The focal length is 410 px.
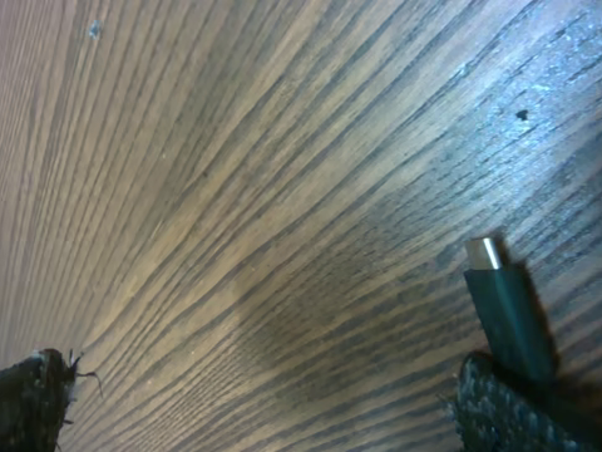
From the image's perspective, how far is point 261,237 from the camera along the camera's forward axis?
0.432 feet

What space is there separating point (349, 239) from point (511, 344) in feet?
0.148

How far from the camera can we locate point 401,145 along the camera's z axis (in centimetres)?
10.2

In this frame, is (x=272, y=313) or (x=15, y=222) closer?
(x=272, y=313)

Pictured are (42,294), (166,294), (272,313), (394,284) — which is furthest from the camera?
(42,294)

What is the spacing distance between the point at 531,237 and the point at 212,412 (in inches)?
5.17

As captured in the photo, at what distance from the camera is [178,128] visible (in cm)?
14.6

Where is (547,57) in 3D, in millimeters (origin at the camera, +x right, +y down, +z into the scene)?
(48, -33, 83)

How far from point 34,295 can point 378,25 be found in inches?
10.10

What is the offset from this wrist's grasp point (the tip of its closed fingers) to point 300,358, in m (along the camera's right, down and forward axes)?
(0.007, 0.008, 0.035)

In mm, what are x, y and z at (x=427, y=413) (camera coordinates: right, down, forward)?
(33, 49, 109)

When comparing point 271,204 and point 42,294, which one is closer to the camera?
point 271,204

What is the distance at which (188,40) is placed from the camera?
13.6cm

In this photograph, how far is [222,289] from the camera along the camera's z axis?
14.6cm

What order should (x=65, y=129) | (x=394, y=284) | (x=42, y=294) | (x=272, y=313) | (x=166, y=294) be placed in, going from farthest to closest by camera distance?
(x=42, y=294) > (x=65, y=129) > (x=166, y=294) > (x=272, y=313) > (x=394, y=284)

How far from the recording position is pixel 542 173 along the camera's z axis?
8.6 centimetres

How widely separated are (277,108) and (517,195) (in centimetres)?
6.7

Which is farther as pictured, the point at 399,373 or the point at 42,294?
the point at 42,294

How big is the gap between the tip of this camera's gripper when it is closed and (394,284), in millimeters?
39

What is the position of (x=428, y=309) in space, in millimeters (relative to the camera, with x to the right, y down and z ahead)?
(32, 21, 104)

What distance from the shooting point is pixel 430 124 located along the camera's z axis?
3.82 inches

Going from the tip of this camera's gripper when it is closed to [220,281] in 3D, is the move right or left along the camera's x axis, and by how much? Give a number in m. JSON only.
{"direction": "left", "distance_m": 0.022}

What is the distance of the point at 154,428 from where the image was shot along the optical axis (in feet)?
0.614

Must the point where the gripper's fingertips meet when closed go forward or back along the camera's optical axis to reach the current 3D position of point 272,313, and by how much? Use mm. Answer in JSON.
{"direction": "forward", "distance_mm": 39}

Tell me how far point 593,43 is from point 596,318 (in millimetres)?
53

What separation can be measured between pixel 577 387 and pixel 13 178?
288 mm

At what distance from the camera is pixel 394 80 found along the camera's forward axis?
100 millimetres
